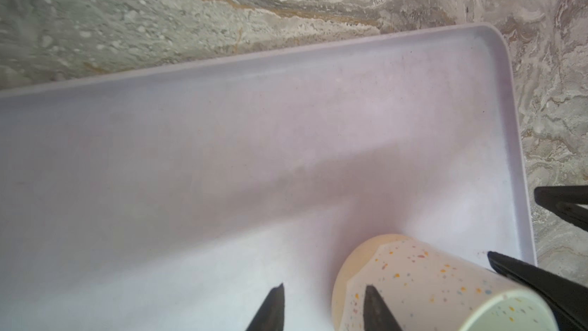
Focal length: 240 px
the cup near column 427, row 285 L/R of the jaws: right
forward distance from the fingertips along the gripper's axis to the cup near column 427, row 285 (cm): 1.2
